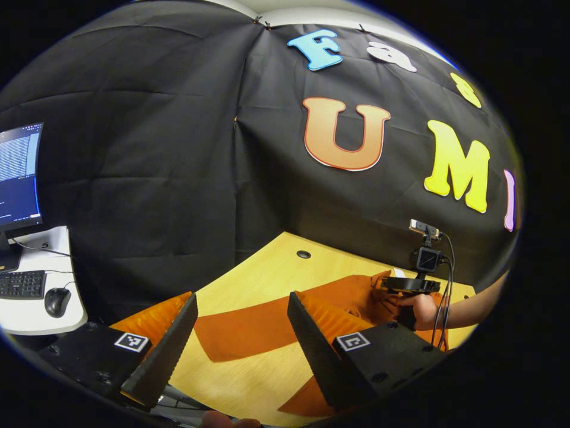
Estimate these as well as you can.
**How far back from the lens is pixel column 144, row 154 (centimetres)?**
52.6

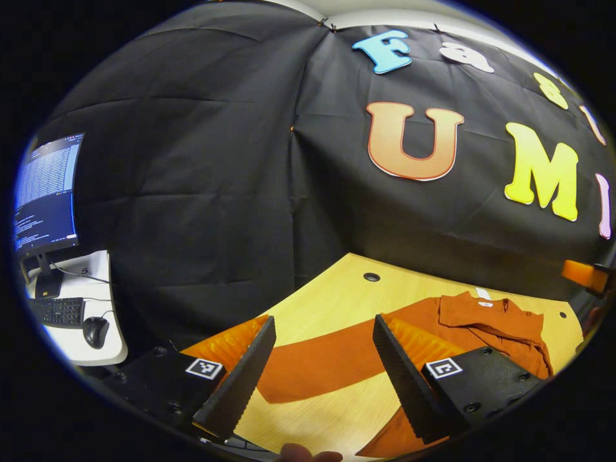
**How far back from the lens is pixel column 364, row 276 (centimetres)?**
59.2

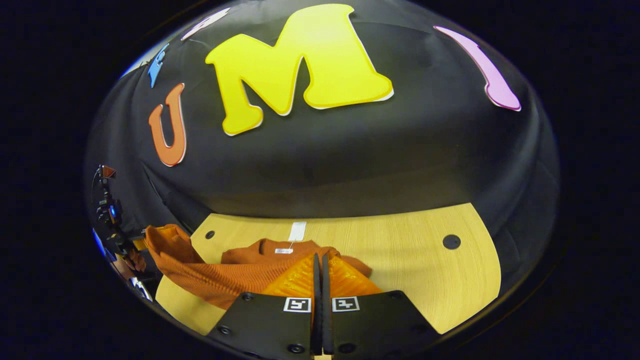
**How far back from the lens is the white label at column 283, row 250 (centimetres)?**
42.4

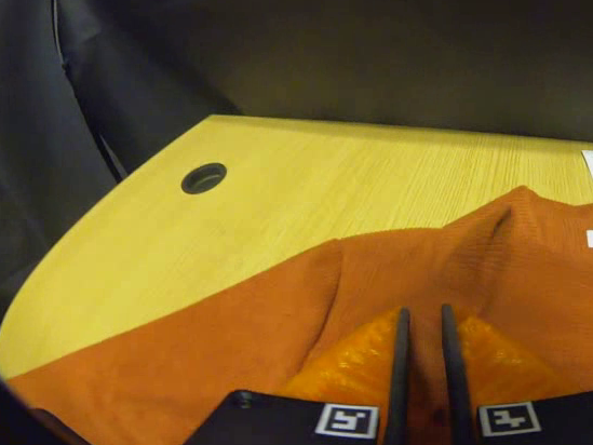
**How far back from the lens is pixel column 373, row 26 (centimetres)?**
24.3

